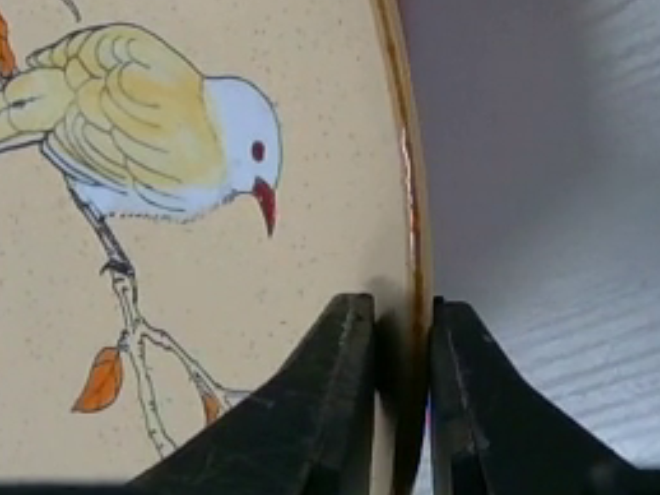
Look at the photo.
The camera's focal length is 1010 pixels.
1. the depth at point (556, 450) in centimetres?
About 8.8 centimetres from the camera.
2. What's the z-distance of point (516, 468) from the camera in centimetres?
I'd estimate 8.4 centimetres.
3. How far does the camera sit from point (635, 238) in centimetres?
19.8 centimetres, roughly.
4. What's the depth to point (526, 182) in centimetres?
Somewhere near 20.4 centimetres.
